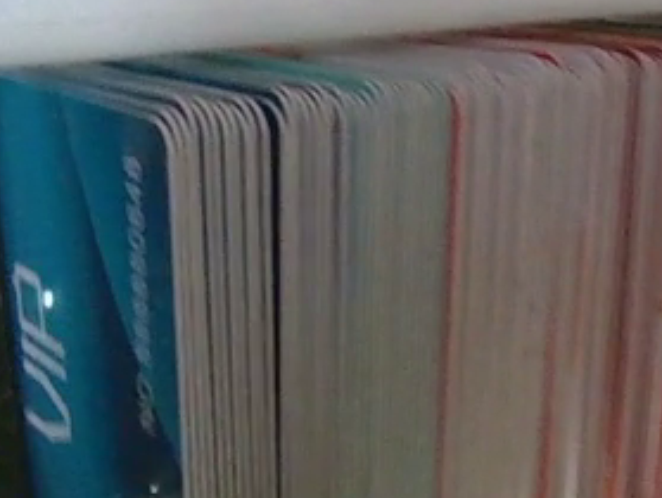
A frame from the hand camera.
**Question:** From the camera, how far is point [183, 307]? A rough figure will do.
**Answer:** 8 centimeters.

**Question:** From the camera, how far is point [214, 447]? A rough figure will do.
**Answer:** 9 centimeters.

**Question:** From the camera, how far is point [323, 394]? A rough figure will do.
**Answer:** 9 centimeters.

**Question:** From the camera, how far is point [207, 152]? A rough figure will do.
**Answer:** 8 centimeters.

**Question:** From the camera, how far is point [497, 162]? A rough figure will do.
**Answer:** 10 centimeters.

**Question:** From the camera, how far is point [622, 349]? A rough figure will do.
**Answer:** 11 centimeters.

